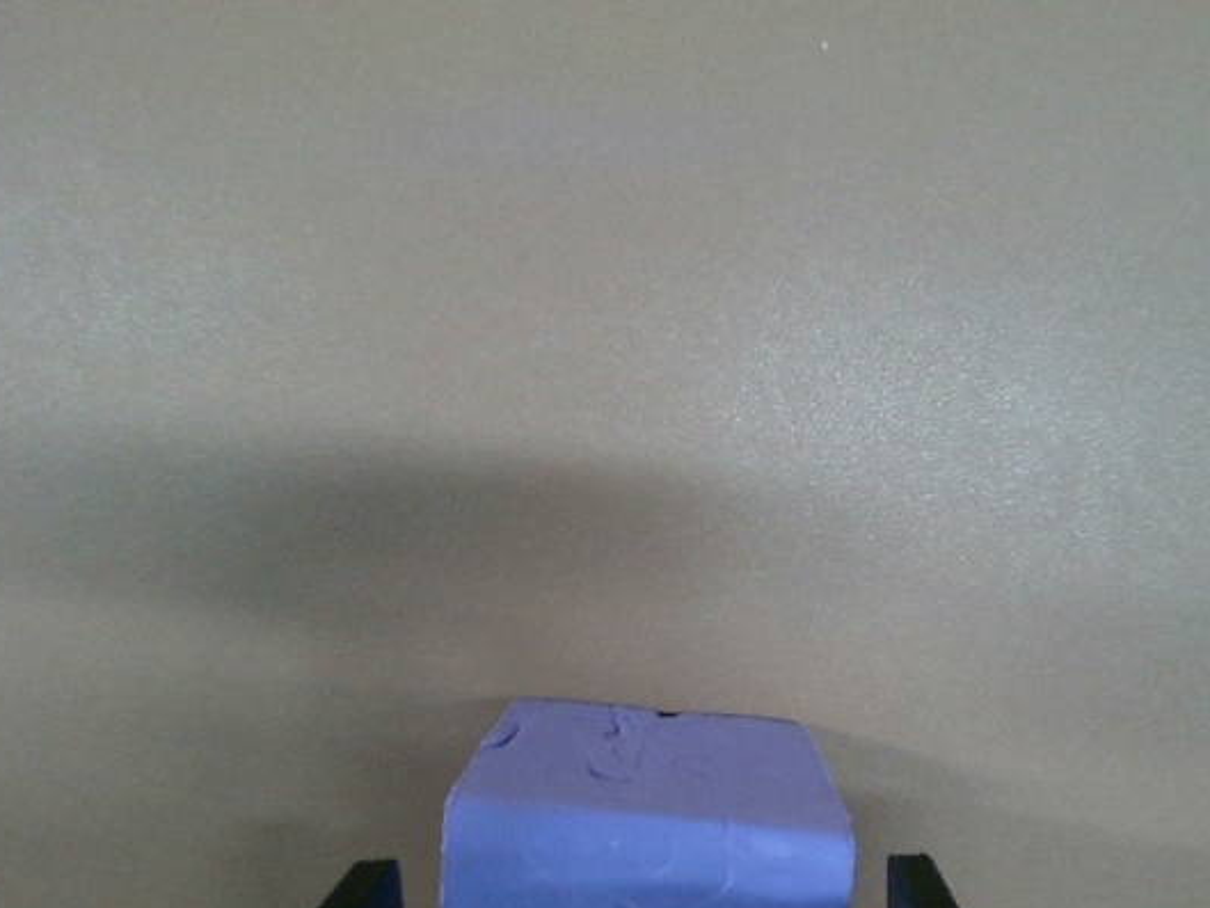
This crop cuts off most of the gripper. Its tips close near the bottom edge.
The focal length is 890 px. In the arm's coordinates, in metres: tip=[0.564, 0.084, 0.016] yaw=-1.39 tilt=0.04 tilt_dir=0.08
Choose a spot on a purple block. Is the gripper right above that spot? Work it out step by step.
Purple block: at (646, 904)
Spot straight below the gripper: (647, 874)
Error right in the picture ≈ 0.003 m
Error up in the picture ≈ 0.014 m (measured in the arm's xy plane; from this camera angle, the point appears below the landing spot)
Picture right, in the arm's axes = (cos(yaw), sin(yaw)) = (cos(-1.39), sin(-1.39)) = (0.180, -0.984)
Picture up, in the arm's axes = (-sin(yaw), cos(yaw)) = (0.984, 0.180)
Move = error right · picture right + error up · picture up = 0.003 · (0.180, -0.984) + 0.014 · (0.984, 0.180) = (0.014, 0.000) m
Target = tip + move = (0.564, 0.084) + (0.014, 0.000) = (0.578, 0.084) m
Distance to move = √(0.014² + 0.000²) = 0.014 m
Lined up (within 0.02 m)? 0.014 < 0.02, so yes
